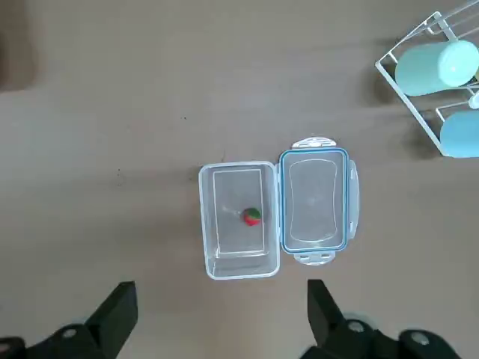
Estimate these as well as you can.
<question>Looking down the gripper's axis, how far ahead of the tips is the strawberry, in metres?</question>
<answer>0.38 m</answer>
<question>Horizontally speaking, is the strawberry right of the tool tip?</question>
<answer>yes</answer>
